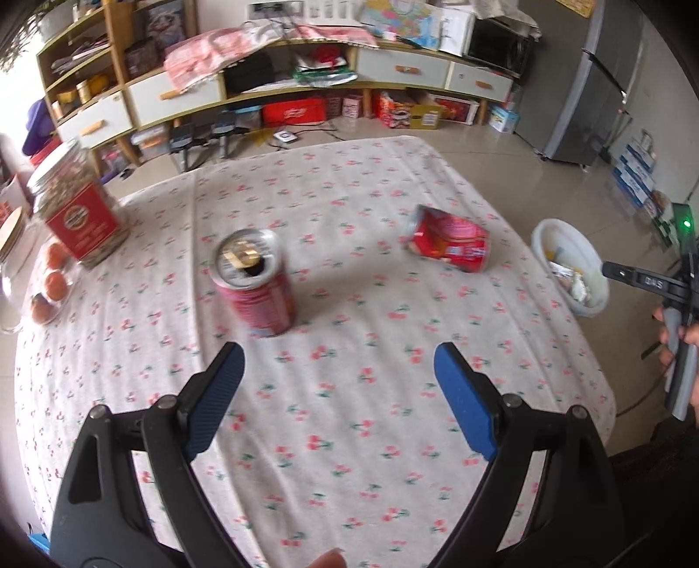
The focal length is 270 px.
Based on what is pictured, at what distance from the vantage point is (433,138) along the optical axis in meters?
1.073

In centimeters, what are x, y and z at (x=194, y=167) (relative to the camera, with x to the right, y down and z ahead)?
(-55.0, -40.8, 86.4)

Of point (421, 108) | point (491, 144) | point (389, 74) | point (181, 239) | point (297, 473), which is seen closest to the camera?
point (297, 473)

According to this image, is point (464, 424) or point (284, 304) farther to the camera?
point (284, 304)

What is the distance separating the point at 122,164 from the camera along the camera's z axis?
0.862 meters

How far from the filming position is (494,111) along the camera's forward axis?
1.248 meters

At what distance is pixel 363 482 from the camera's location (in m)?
0.156

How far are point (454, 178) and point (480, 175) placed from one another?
0.741 metres

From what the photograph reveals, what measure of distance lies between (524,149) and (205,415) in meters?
1.806

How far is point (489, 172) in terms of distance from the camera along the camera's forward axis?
96.5cm

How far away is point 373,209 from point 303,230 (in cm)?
8.7

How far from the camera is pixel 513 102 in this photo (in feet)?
3.739

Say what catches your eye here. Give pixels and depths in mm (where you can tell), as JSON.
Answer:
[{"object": "red label", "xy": [77, 210]}, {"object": "upright red can", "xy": [256, 284], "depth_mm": 155}, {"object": "bin", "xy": [568, 267]}, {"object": "cherry-print tablecloth", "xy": [350, 428], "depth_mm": 181}, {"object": "crushed red can", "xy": [450, 245], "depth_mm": 247}]

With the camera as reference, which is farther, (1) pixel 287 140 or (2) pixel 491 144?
(2) pixel 491 144

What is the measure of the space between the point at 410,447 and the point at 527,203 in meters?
1.101

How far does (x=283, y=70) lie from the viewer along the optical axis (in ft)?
2.967

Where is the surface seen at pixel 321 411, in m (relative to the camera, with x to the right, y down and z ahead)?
(-0.013, 0.105, 0.188)

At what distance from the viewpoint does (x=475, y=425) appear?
0.067 metres
